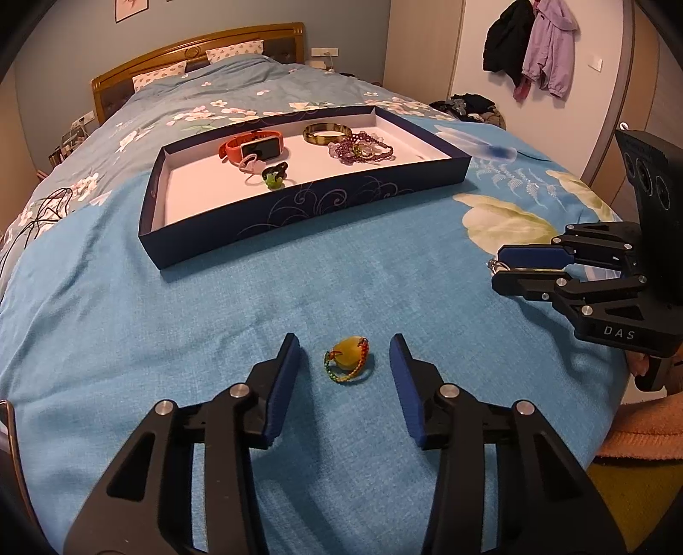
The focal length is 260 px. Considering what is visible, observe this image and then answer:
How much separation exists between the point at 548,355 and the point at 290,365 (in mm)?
156

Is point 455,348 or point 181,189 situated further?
point 181,189

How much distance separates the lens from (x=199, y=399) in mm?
103

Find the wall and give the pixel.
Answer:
[587, 92]

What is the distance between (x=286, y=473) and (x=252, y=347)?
2.57 inches

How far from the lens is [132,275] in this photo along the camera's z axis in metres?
0.15

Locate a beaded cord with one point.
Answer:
(348,360)

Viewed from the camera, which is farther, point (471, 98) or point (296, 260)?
point (471, 98)

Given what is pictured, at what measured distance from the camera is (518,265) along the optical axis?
6.43 inches

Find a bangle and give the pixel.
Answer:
[326, 133]

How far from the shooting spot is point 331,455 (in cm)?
9.4

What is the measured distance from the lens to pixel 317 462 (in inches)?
3.60

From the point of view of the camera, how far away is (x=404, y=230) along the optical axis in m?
0.19

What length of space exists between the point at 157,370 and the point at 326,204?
0.16 meters

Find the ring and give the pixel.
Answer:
[495,266]

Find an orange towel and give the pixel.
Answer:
(640,431)

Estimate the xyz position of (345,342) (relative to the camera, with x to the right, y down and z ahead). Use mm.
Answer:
(1, 32, 122)

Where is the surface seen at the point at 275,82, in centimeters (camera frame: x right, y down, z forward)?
(-34.2, -95.6, 101.5)

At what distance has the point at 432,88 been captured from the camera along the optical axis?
1675mm

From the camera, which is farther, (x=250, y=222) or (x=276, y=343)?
(x=250, y=222)

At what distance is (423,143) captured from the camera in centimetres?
28.1

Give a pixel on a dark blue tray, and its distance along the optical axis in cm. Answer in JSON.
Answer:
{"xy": [307, 205], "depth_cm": 18.2}

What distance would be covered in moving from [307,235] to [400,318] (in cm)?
8.6
